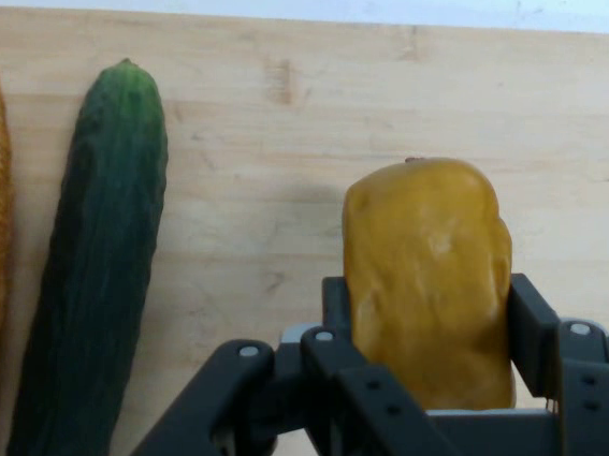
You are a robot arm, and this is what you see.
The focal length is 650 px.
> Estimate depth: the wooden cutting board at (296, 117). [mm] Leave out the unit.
310
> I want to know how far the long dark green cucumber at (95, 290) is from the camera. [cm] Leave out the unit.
25.2
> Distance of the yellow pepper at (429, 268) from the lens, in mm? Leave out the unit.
179
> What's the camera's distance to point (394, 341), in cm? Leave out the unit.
17.4
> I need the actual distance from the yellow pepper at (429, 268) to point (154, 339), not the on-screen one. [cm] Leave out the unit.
14.5
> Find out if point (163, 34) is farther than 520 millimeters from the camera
nope
